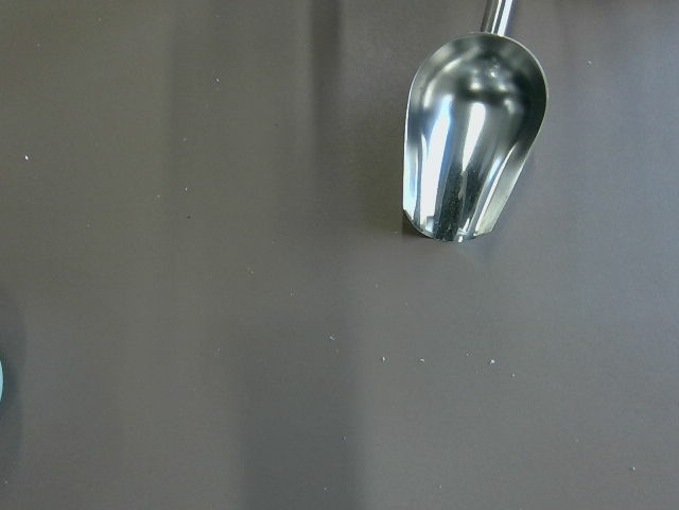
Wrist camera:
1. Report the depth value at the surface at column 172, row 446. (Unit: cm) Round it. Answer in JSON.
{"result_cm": 38}
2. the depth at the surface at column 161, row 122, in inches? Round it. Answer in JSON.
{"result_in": 16}
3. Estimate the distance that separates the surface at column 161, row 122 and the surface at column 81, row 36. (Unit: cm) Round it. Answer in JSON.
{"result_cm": 11}
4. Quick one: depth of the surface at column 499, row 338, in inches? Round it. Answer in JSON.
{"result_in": 14}
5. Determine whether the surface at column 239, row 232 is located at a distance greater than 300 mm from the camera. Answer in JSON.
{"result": true}
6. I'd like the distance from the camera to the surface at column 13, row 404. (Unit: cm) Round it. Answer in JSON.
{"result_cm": 40}
